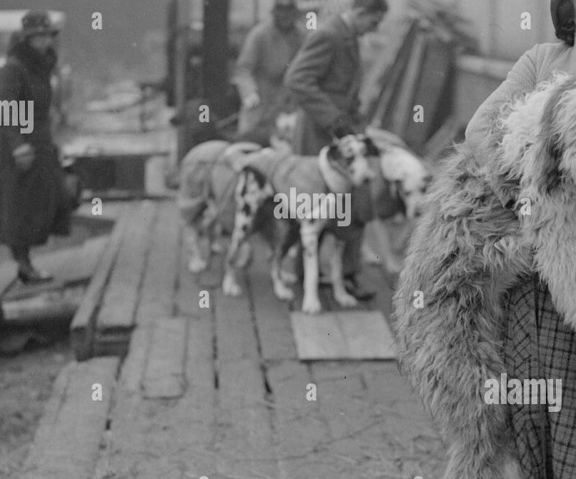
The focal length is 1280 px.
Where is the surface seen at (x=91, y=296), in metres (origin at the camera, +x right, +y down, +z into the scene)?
(-1.31, 0.38, 8.57)

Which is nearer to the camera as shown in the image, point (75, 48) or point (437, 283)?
point (437, 283)

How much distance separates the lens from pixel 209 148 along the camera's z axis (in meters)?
9.33

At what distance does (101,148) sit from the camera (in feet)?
51.0

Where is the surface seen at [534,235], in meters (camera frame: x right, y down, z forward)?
(0.73, -0.01, 3.77)

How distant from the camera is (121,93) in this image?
867 inches

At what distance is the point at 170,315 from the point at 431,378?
435cm

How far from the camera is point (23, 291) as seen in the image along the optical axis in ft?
31.6

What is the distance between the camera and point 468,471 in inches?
155

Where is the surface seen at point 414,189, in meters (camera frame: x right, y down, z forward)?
(0.87, -0.35, 8.85)

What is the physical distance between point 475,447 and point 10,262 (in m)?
7.48

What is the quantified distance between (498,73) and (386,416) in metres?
6.01

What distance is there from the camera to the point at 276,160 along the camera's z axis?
8.64 metres

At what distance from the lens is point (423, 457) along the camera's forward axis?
18.7 ft

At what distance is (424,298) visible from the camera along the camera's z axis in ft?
13.2

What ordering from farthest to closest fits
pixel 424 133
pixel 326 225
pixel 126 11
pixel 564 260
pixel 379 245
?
1. pixel 126 11
2. pixel 424 133
3. pixel 379 245
4. pixel 326 225
5. pixel 564 260

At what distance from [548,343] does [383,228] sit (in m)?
5.63

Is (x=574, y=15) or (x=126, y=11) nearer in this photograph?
(x=574, y=15)

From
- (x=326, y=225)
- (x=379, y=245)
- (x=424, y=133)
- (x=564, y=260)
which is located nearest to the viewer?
(x=564, y=260)

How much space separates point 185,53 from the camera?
1435 centimetres

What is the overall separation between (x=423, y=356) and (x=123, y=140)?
47.4ft

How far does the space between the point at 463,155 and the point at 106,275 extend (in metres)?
5.63

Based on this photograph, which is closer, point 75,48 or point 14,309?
point 14,309
